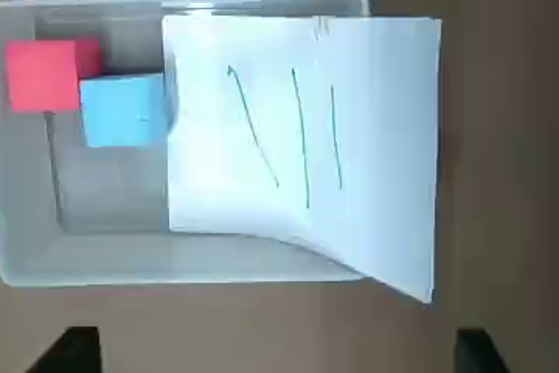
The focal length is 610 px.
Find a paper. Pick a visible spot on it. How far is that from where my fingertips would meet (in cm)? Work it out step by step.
Where the fingertips would meet: pixel (281, 338), depth ≈ 15.6 cm
Paper: pixel (305, 134), depth ≈ 58.0 cm
Ahead = object depth − fingertip depth = 58.0 − 15.6 = 42.4 cm
Right of the fingertips ≈ 0.0 cm
Down from the fingertips ≈ -5.8 cm
Distance = √(ahead² + right² + down²) = √(42.4² + 0.0² + (-5.8)²) = 42.8 cm
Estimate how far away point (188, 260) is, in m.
0.551
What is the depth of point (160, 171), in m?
0.599
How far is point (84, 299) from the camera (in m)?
0.627
